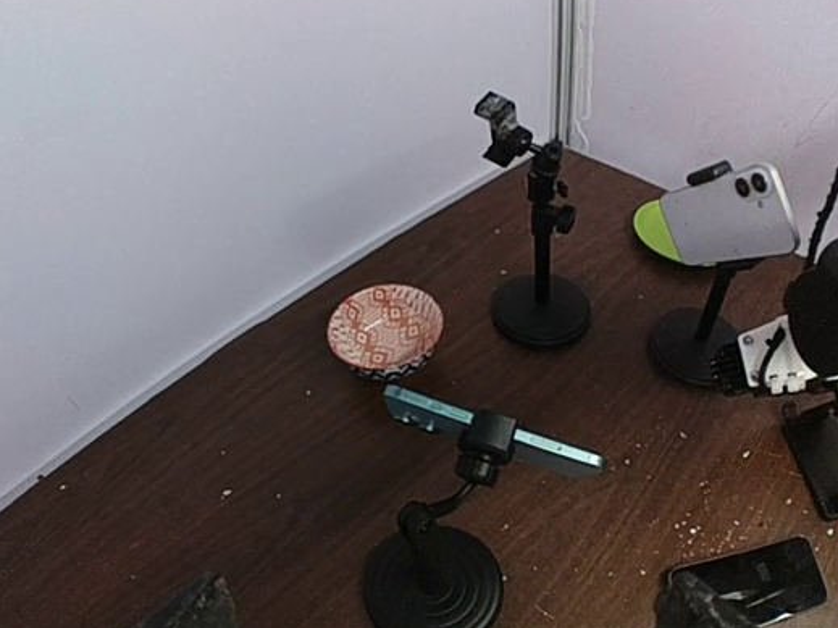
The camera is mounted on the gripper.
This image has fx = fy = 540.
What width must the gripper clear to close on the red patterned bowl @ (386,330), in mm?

118 millimeters, roughly.

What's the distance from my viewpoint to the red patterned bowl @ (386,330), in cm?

59.6 centimeters, roughly.

